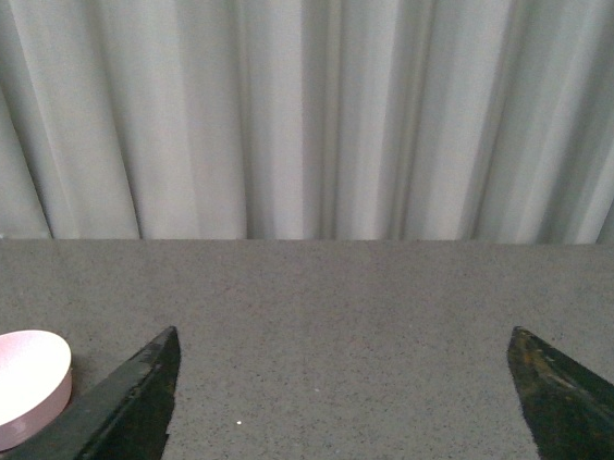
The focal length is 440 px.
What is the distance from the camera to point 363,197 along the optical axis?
0.708 metres

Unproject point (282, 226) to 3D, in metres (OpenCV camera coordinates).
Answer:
(-0.041, -0.005, 0.728)

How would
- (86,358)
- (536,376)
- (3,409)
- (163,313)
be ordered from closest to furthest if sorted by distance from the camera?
(536,376), (3,409), (86,358), (163,313)

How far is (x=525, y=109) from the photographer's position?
2.173 feet

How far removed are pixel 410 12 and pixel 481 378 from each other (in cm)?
46.6

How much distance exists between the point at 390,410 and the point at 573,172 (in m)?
0.528

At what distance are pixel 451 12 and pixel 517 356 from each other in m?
0.610

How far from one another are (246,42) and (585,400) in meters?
0.609

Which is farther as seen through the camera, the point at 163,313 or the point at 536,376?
the point at 163,313

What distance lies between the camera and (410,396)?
0.435 meters

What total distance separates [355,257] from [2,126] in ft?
1.780

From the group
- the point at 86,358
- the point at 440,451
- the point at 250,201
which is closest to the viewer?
the point at 440,451

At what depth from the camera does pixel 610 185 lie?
677mm

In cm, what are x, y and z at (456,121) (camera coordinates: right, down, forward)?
(22.1, -16.1, 64.7)

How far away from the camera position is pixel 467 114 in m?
0.635

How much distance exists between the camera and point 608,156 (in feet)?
2.160

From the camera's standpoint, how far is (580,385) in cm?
7.8

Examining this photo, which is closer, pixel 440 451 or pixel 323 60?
pixel 440 451

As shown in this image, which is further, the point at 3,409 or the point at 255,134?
the point at 255,134

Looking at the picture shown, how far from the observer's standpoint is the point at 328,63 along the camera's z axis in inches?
24.66

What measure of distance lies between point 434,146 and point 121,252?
1.693 ft

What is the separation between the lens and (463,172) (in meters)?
0.682

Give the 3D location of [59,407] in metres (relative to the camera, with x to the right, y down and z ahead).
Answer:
(-0.237, 0.170, 0.403)
